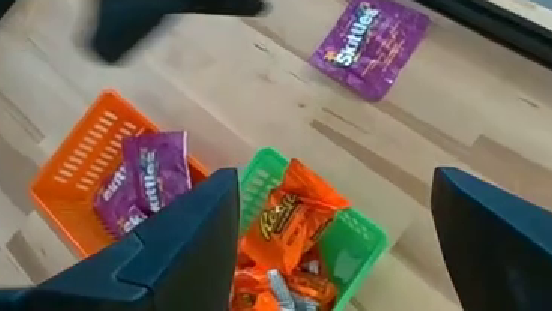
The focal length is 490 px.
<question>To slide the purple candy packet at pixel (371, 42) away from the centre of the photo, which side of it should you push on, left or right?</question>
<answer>Left</answer>
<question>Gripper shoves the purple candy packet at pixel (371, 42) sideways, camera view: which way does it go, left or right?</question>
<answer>Right</answer>
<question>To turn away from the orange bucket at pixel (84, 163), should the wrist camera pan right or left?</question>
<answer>Right</answer>
